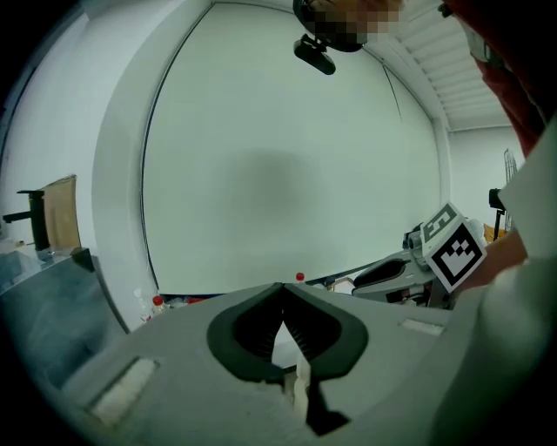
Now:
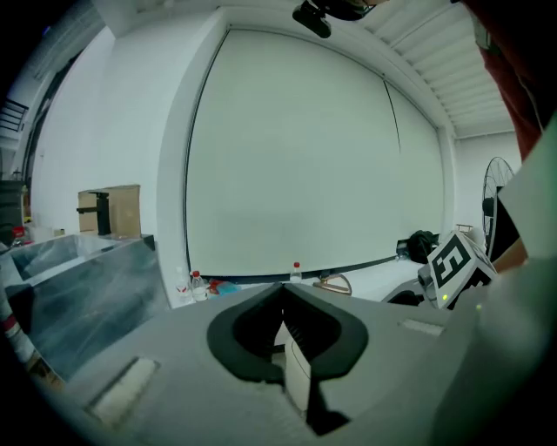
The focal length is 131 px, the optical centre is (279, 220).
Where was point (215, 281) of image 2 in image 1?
[192, 299]
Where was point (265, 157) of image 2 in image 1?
[254, 127]
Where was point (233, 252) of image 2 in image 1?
[212, 263]
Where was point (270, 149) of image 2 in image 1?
[261, 117]
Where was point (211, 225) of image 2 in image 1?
[177, 226]
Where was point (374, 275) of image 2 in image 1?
hidden
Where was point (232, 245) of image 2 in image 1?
[210, 254]
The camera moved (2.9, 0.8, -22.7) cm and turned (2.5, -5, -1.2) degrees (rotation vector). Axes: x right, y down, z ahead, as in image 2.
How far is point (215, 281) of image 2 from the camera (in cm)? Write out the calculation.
In image 1: (192, 299)
Lens distortion: too large to triangulate
Depth ≈ 76.6 cm
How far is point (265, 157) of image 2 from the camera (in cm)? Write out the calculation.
In image 1: (254, 127)
Lens distortion: too large to triangulate
Depth ≈ 70.3 cm
